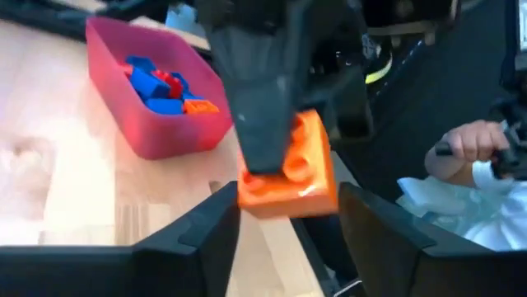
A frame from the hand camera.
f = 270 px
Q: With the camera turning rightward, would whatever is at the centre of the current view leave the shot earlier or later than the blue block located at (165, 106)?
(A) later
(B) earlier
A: A
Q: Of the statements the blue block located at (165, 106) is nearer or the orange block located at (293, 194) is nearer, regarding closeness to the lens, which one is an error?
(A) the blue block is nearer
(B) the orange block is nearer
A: A
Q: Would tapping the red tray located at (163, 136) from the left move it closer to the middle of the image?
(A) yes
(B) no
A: A
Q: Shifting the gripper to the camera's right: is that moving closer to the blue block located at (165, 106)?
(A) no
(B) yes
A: A
